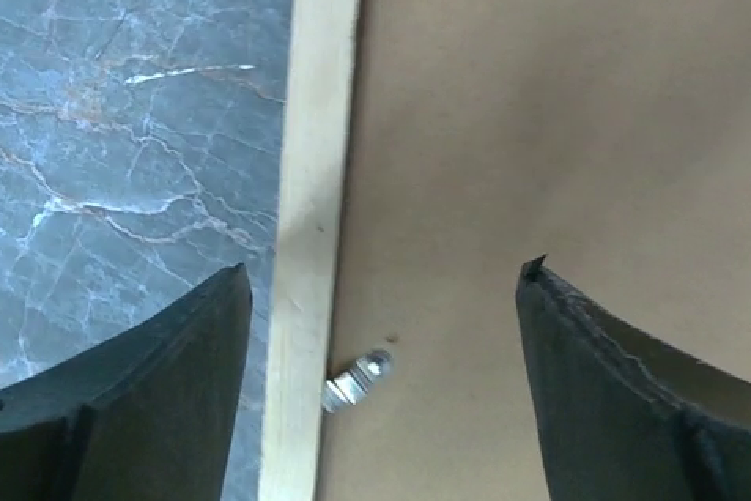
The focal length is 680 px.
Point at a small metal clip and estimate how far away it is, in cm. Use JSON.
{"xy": [350, 383], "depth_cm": 18.9}
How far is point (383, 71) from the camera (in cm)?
17.4
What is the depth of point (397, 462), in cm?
19.7
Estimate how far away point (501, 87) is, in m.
0.177
